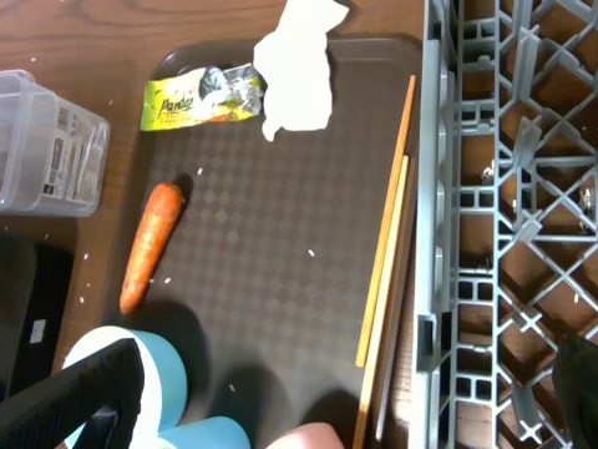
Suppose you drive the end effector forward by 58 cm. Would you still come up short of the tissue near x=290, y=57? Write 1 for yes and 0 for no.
0

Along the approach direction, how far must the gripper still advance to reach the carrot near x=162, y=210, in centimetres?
27.5

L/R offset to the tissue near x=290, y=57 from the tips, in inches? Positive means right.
-2.1

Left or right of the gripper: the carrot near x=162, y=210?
left

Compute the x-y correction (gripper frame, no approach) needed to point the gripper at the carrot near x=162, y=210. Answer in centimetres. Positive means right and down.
(-17.6, 7.5)

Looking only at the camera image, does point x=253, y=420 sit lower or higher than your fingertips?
lower

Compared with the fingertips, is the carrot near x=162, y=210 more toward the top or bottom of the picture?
top

